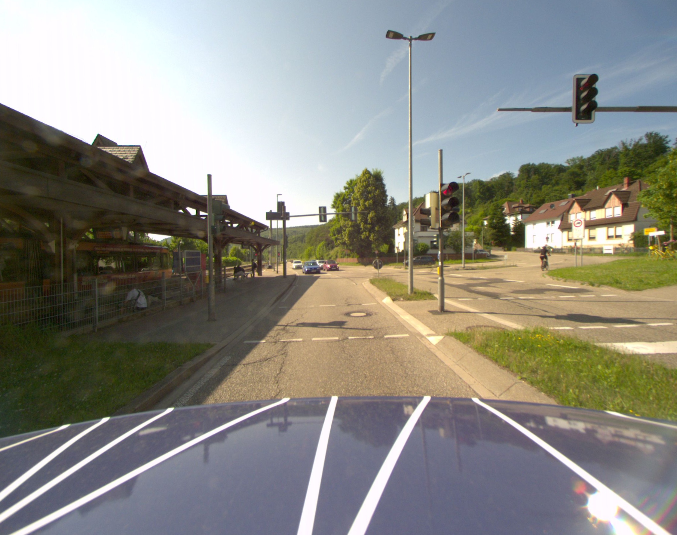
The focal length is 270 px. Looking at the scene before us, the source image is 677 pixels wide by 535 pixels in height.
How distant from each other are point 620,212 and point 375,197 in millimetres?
36614

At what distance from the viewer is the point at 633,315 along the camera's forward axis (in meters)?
7.39

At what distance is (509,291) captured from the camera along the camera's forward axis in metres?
12.4

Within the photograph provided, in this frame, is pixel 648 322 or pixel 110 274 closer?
pixel 648 322

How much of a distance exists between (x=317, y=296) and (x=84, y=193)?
337 inches

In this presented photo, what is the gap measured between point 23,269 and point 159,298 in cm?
1017

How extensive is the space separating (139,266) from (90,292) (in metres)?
18.3

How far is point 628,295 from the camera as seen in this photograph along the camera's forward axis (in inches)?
396

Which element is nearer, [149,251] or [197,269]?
[197,269]

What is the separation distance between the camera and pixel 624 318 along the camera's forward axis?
282 inches

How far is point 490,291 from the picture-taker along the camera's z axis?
1256 centimetres

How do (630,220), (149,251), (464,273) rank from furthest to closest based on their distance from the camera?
(630,220) → (464,273) → (149,251)

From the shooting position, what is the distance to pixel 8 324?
4.49 metres

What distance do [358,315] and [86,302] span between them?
6.55 metres

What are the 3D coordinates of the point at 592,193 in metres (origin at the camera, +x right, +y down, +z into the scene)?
(46.93, -13.69, 50.77)

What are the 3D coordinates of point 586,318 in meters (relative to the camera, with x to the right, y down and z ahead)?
(6.54, 1.33, 7.35)

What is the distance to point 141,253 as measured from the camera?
21493 millimetres

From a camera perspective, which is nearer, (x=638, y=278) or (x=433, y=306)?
(x=433, y=306)

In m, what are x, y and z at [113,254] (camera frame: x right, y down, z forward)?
(-15.29, -0.87, 18.37)

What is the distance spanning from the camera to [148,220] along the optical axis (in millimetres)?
7756

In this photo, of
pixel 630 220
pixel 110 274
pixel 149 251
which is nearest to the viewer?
pixel 110 274

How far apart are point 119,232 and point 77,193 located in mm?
4537

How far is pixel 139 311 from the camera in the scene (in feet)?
25.7
